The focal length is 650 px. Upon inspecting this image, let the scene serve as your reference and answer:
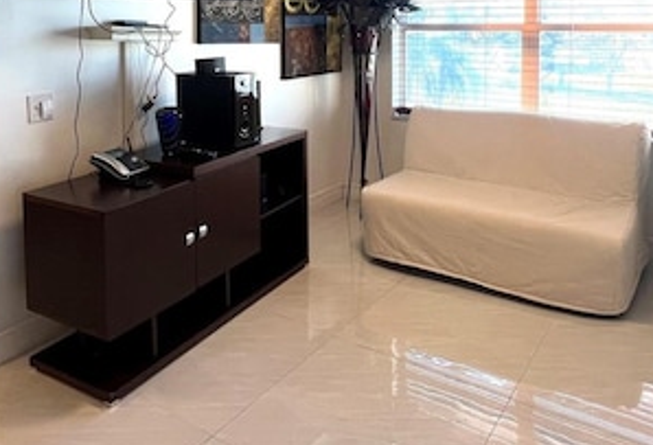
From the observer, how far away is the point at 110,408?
8.59ft

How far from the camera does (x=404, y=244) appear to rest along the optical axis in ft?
12.6

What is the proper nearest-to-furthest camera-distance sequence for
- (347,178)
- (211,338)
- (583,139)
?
(211,338) → (583,139) → (347,178)

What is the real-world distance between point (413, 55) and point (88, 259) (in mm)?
3059

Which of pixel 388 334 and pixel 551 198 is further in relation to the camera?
pixel 551 198

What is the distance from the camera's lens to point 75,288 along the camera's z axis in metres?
2.63

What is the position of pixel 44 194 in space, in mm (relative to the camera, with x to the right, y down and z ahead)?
(-1160, -127, 2688)

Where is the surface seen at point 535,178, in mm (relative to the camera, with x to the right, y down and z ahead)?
(1251, -277, 3908)

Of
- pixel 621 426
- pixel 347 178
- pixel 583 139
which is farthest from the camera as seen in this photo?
pixel 347 178

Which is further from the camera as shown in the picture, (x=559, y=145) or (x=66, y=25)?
(x=559, y=145)

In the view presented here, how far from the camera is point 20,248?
2930 millimetres

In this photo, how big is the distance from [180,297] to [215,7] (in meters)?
1.78

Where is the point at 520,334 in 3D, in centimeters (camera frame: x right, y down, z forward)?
(91, 51, 318)

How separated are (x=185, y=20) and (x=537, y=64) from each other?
2.33 metres

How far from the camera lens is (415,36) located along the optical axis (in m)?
4.72

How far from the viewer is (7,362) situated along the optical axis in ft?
9.71

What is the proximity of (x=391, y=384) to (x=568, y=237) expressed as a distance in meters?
1.21

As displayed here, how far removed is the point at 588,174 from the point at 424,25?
168 centimetres

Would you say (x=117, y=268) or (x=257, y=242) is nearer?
(x=117, y=268)

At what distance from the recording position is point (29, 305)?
278 centimetres

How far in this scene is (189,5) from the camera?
3.61 metres

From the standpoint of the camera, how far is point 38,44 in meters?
2.81

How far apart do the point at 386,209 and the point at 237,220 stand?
0.97m
